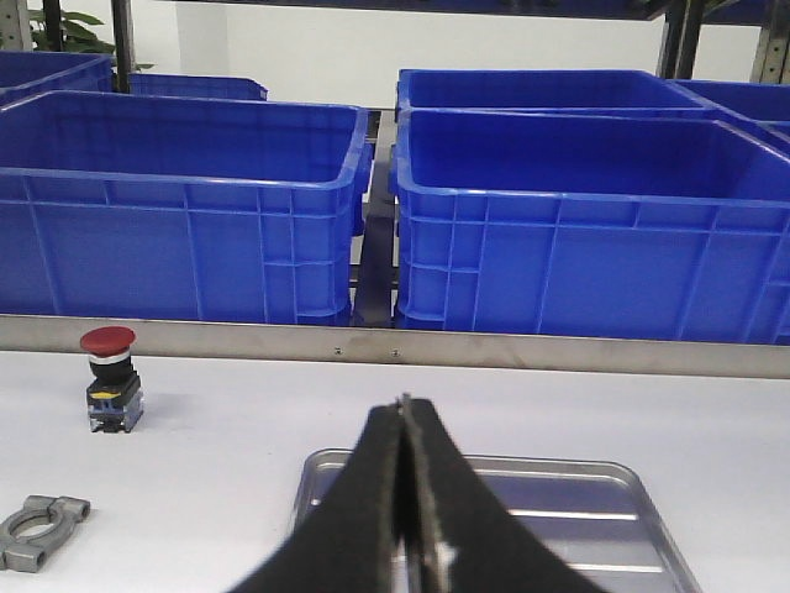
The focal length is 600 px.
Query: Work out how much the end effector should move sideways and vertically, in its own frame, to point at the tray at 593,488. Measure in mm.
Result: Move 139 millimetres right and 215 millimetres down.
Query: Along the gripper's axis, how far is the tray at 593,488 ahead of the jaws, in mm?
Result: About 250 millimetres along the axis.
